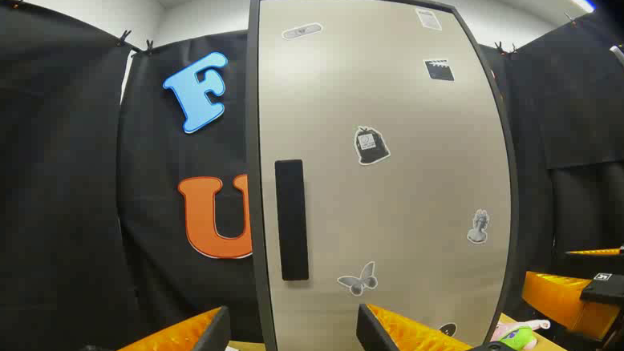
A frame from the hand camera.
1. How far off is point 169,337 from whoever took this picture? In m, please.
The depth of point 169,337 is 0.081 m.
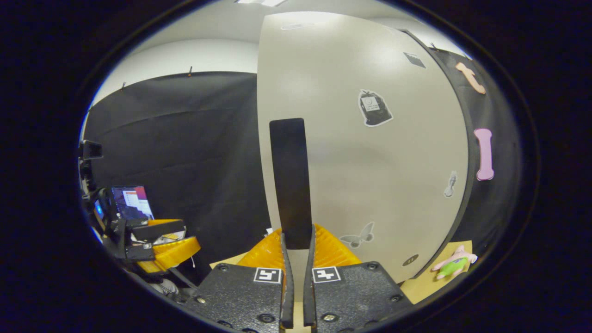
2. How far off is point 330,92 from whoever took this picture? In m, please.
The depth of point 330,92 is 0.152 m.
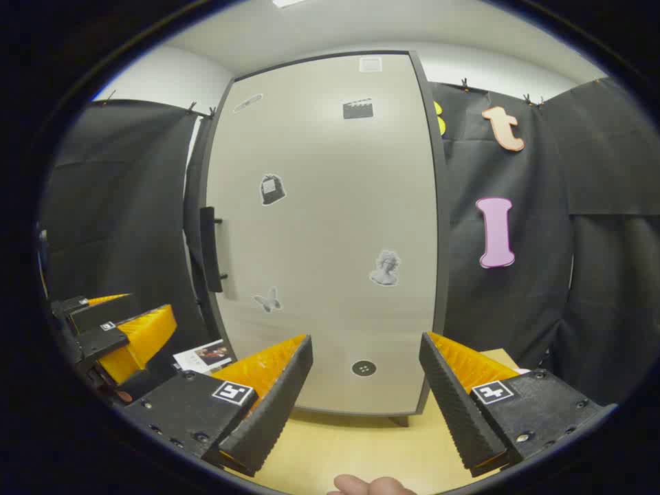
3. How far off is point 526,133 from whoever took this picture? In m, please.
The depth of point 526,133 is 0.592 m.
